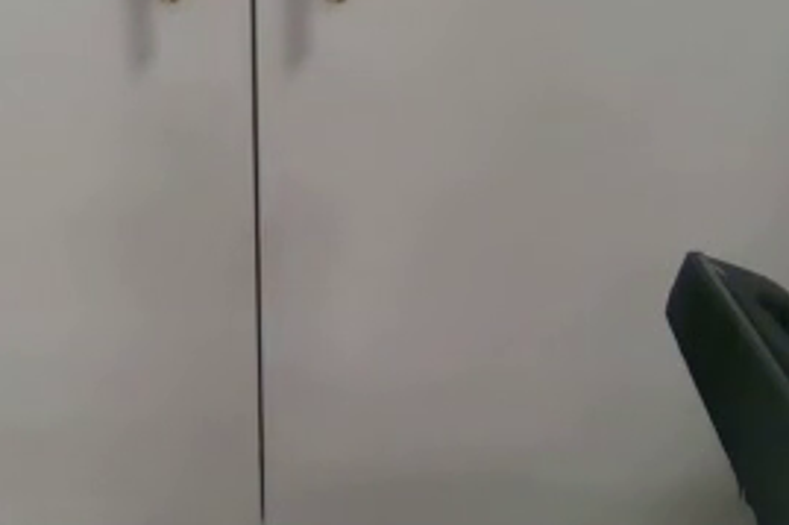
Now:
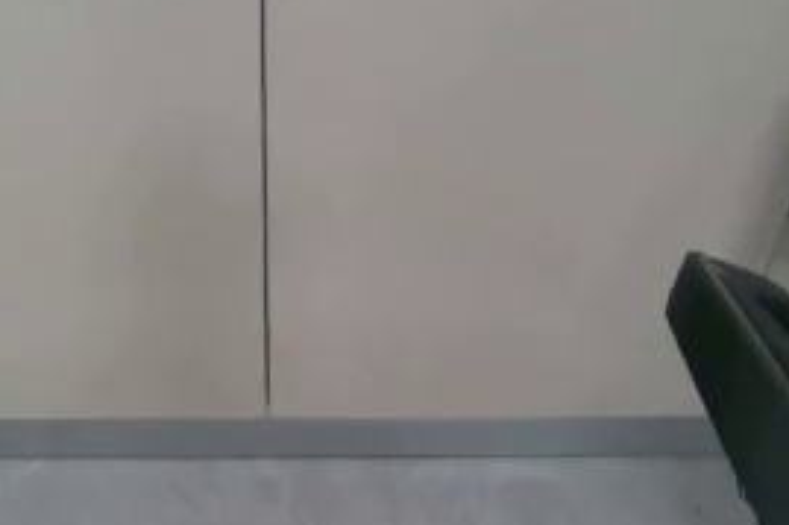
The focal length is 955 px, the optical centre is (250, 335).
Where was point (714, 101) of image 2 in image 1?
out of view
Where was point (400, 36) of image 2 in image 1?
[422, 134]
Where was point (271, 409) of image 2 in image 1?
out of view
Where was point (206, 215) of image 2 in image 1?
[192, 328]
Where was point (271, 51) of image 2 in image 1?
[267, 149]
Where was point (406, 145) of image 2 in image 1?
[427, 253]
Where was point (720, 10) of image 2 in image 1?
out of view
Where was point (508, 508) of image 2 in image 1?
out of view
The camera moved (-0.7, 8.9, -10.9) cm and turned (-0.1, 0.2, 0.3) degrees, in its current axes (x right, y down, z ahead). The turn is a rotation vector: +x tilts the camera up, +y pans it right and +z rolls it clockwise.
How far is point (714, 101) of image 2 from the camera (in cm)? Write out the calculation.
In image 1: out of view, so can't triangulate
Depth by eye ≈ 68.0 cm
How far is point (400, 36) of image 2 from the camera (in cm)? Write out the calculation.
In image 1: (422, 134)
Lens distortion: small
Without the rotation = (422, 134) rotated by (0.1, -0.2, -0.3) degrees = (418, 131)
Disparity in y = 131 − 36 = 95 px
Pixels from centre = 131 − 335 = -204 px
Depth = (focal length × move down − pixels from centre × move ahead) / disparity = (955 × 8.9 − (-204) × (-10.9)) / 95 = (8499.5 − 2223.6) / 95 = 6275.9 / 95 = 66.1 cm
